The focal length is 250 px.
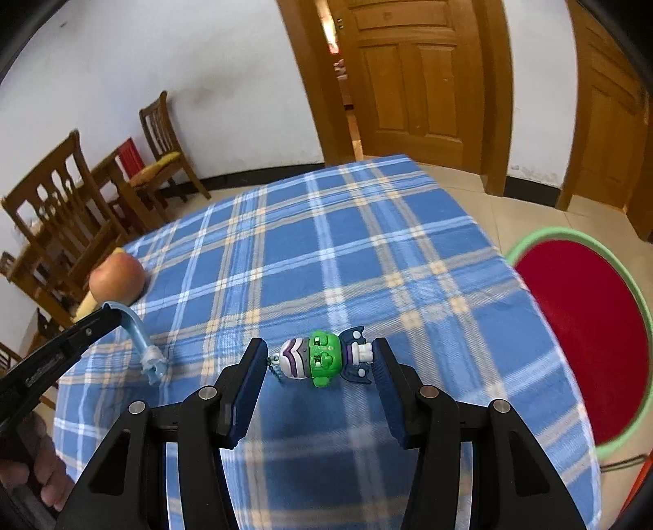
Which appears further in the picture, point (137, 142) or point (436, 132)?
point (137, 142)

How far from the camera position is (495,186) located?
99.7 centimetres

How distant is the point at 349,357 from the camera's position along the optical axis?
113 mm

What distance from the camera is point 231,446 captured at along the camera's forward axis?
6.2 centimetres

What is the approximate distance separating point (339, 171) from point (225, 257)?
189 millimetres

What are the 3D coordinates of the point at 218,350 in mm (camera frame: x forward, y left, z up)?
(180, 80, -56)

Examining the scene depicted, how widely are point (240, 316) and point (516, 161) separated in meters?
1.333

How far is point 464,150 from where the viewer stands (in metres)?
1.113

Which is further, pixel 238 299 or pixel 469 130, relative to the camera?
pixel 469 130

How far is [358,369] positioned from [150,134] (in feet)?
6.934

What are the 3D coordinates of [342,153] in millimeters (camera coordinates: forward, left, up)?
(1297, -122, 711)

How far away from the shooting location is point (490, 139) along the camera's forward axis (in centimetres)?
88.3

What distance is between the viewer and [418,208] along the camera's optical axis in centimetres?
23.7

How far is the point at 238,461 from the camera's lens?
0.122 meters

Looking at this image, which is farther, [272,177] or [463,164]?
[272,177]

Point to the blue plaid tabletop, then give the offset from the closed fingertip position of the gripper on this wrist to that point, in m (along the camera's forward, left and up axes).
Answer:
[367,245], offset (0.089, -0.040, 0.066)

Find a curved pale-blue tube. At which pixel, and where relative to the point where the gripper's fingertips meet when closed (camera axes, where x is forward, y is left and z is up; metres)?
[141, 341], offset (0.025, 0.139, -0.011)

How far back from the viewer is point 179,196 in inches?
71.88

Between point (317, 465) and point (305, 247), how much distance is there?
18.1cm
